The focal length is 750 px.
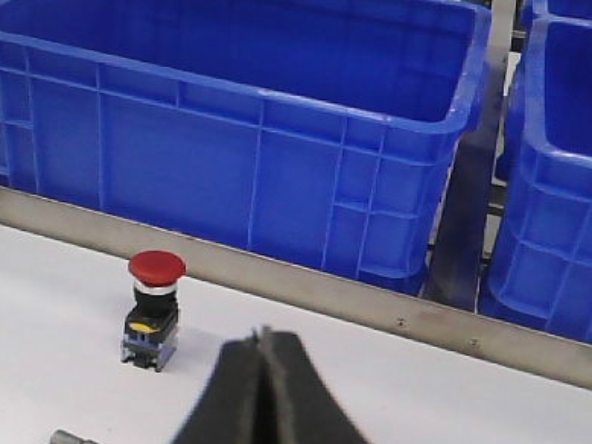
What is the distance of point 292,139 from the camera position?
1.853ft

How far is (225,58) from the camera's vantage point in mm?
873

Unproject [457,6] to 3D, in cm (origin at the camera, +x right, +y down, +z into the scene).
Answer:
(16.7, -22.4, 78.3)

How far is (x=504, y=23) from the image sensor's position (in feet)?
3.976

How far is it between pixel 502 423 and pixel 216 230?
265mm

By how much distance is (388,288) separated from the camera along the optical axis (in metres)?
0.616

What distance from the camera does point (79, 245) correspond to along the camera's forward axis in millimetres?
663

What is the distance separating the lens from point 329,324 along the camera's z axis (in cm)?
61.2

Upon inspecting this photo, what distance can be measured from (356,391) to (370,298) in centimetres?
9.1

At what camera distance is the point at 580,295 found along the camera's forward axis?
57.1cm

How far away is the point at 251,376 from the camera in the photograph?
0.099m

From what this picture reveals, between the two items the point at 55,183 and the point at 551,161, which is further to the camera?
the point at 55,183

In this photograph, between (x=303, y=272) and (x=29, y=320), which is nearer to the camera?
(x=29, y=320)

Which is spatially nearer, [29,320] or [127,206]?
[29,320]

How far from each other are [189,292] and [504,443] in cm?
26.4

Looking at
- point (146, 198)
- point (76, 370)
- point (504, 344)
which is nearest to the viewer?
point (76, 370)

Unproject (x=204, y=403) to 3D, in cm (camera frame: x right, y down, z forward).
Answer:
(-1.1, 2.2, 9.0)

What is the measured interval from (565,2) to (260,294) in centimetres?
65.5

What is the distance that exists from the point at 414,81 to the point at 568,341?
0.354 metres

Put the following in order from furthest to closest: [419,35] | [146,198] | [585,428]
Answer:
[419,35] > [146,198] > [585,428]

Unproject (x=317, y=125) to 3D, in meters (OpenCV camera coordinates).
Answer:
(0.016, -0.071, 0.552)

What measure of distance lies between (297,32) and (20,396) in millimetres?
516

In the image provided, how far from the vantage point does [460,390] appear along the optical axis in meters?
0.563
